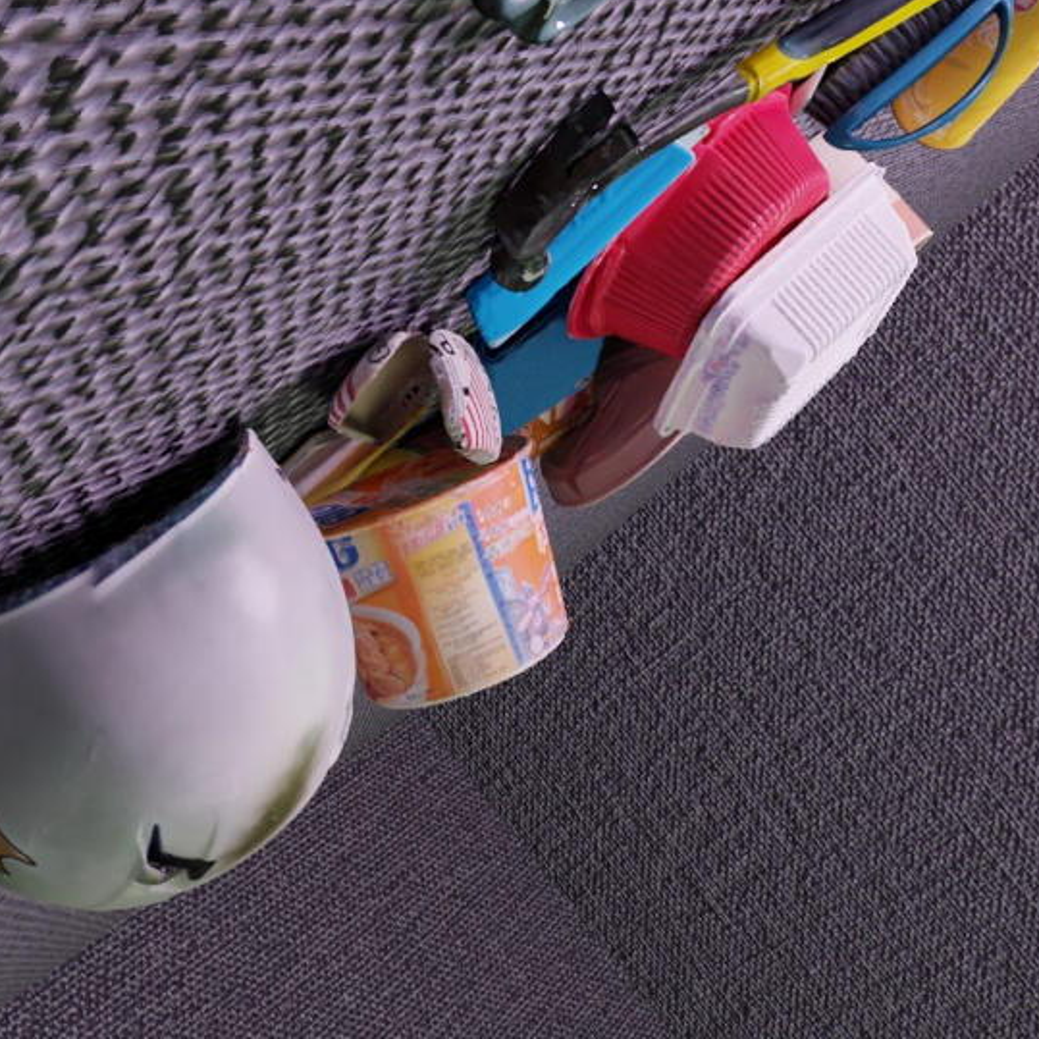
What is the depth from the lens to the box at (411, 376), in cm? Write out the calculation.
Edges: (327, 418), (500, 418)
Real size across the view: about 8.7 cm
Size in the image = 500 - 327 = 173 px
Focal length: about 1770 px
Distance = focal length * real size / size in the image = 1770 * 8.7 / 173 = 89.0 cm
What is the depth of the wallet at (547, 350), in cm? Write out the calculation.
Edges: (499, 409), (602, 341)
Real size across the view: about 7.6 cm
Size in the image = sqrt((602 - 499)^2 + (409 - 341)^2) = 123 px
Distance = focal length * real size / size in the image = 1770 * 7.6 / 123 = 109.4 cm
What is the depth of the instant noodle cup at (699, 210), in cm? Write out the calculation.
Edges: (786, 96), (570, 333)
Real size across the view: about 18.3 cm
Size in the image = sqrt((786 - 570)^2 + (333 - 96)^2) = 321 px
Distance = focal length * real size / size in the image = 1770 * 18.3 / 321 = 100.9 cm
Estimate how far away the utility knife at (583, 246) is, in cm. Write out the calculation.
Edges: (478, 335), (694, 139)
Real size across the view: about 15.0 cm
Size in the image = sqrt((694 - 478)^2 + (335 - 139)^2) = 292 px
Distance = focal length * real size / size in the image = 1770 * 15.0 / 292 = 90.9 cm
